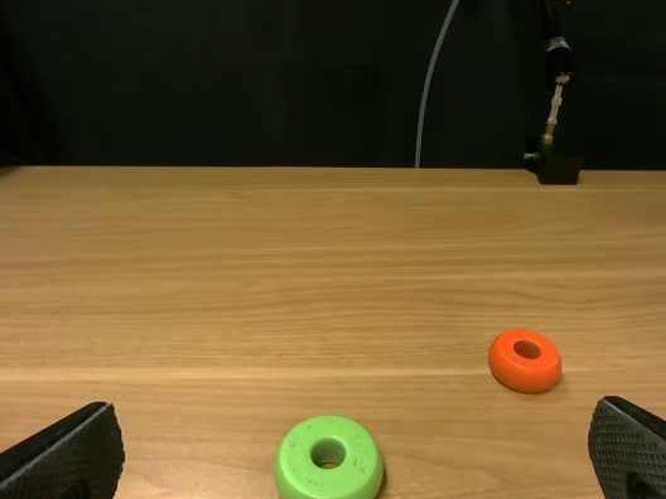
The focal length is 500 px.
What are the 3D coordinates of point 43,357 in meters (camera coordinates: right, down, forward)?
(-0.186, 0.069, 0.320)

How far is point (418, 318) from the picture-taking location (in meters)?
0.36

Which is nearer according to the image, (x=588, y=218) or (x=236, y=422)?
(x=236, y=422)

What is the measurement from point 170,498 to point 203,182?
39.1 cm

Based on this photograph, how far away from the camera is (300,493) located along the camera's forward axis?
0.716ft

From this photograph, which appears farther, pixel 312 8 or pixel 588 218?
pixel 312 8

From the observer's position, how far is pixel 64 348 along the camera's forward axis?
0.33 metres

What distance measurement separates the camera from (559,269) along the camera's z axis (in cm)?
41.5

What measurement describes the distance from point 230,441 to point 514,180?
1.492 ft

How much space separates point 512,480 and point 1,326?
342 mm

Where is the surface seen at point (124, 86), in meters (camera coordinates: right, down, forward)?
(-0.274, -0.215, 0.652)

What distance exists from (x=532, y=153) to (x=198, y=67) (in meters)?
0.44

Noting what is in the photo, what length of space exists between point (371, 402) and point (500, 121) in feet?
1.70

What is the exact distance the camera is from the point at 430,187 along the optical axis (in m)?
0.56

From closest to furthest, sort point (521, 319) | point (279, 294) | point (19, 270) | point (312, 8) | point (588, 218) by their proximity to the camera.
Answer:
point (521, 319), point (279, 294), point (19, 270), point (588, 218), point (312, 8)

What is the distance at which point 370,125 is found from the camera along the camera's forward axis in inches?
27.00

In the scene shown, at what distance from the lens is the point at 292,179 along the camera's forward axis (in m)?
0.58

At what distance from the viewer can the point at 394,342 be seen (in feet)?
1.10

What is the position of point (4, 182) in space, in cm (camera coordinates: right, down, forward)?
(-37.2, -7.7, 56.5)

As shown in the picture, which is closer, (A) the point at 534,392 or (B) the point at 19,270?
(A) the point at 534,392

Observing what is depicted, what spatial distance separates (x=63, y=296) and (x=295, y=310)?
0.18 m

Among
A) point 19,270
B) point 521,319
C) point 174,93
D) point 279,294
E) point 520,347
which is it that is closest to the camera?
point 520,347

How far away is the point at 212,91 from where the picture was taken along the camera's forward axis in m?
0.66
